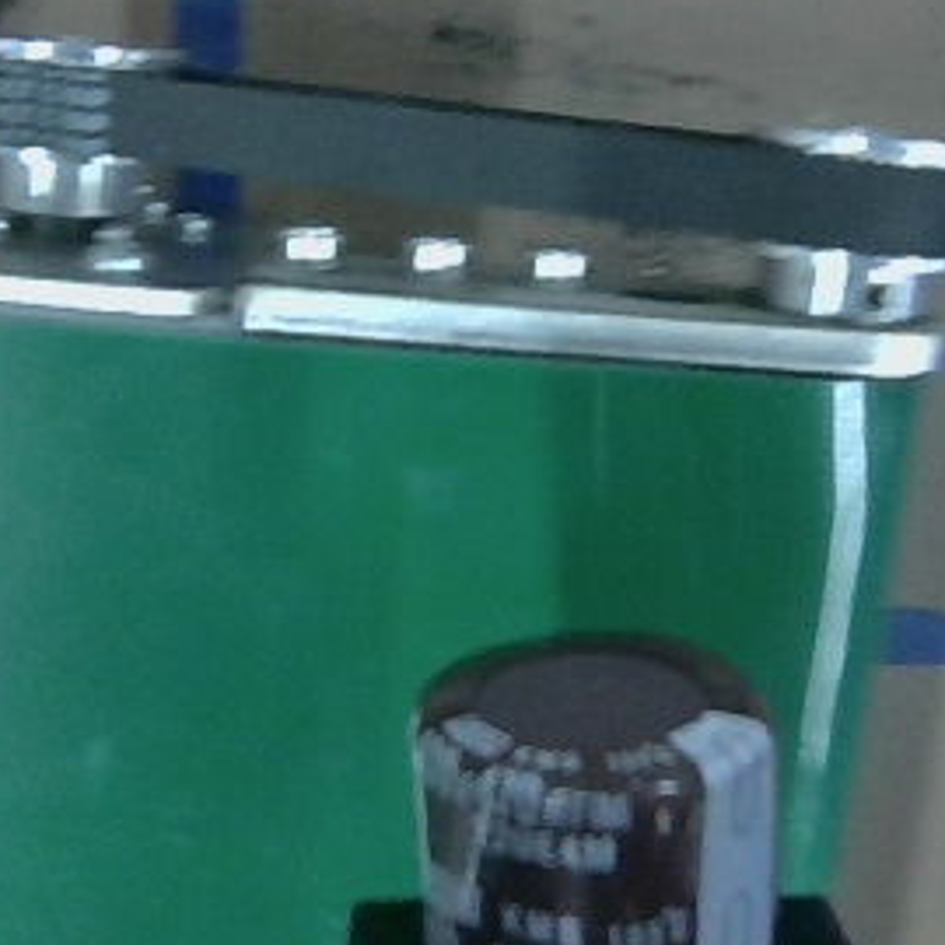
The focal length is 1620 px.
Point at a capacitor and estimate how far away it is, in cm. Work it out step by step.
Position in the image: (593, 768)
Edges: (425, 938), (768, 938)
Size in the image = 768 - 425 = 343 px
True size ≈ 3.0 cm
Distance from the camera = focal length * true size / size in the image = 1620 * 3.0 / 343 = 14.2 cm
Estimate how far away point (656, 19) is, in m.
0.242
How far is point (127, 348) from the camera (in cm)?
18.0
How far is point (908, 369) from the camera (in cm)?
18.5
